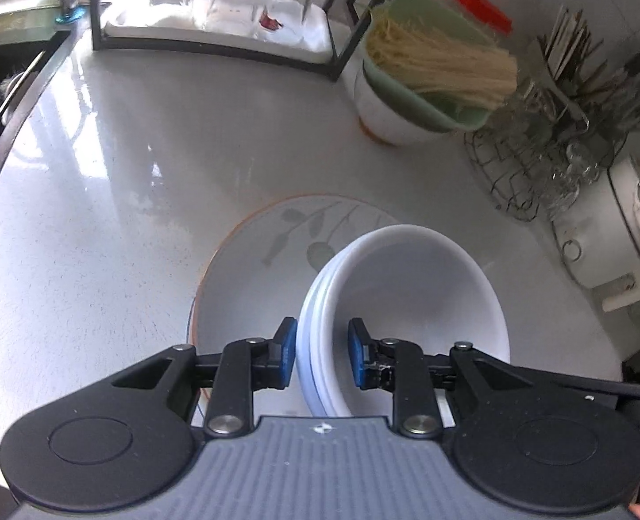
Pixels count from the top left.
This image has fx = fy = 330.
depth of pixel (290, 211)
Round it. Spell it out. nine inches
Tell me the distance from the viewpoint to the leaf-patterned plate at (259, 276). Round it. Spell it out. nine inches
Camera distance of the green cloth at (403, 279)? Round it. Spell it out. not visible
